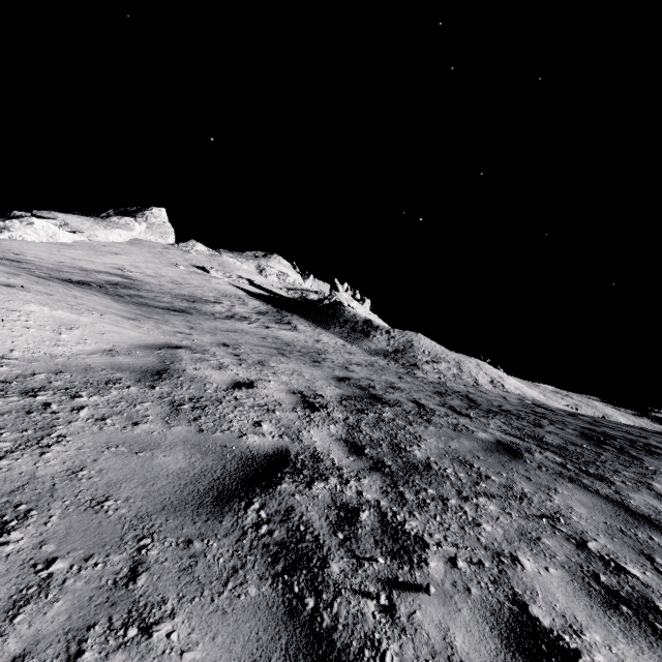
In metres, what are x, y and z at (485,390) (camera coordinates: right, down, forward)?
(8.63, 3.32, 18.47)

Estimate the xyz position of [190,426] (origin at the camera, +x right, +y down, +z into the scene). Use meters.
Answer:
(-1.31, 0.89, 3.09)

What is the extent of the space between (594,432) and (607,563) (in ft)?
24.5

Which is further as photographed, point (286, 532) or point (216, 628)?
point (286, 532)

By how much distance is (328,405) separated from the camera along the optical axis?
5262 millimetres

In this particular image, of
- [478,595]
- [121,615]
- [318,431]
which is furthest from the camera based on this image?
[318,431]

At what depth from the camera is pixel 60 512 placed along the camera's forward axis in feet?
5.79

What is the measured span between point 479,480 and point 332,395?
118 inches

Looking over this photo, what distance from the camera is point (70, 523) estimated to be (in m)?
1.71

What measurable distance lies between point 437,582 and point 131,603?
1.58 meters

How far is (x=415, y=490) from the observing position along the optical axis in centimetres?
303

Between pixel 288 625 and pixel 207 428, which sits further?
pixel 207 428

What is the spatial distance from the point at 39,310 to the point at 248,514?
16.3 ft

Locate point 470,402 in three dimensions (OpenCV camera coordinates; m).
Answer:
(4.27, 2.20, 10.15)

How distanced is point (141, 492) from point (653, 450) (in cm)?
991

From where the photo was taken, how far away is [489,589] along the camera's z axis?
1962 mm

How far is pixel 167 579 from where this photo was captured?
1.53 m

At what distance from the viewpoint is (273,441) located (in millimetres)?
3252

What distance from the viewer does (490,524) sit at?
8.86ft

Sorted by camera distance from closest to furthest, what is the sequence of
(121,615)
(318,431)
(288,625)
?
1. (121,615)
2. (288,625)
3. (318,431)

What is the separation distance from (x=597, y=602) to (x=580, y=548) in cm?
66

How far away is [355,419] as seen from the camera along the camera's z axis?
4.93 m
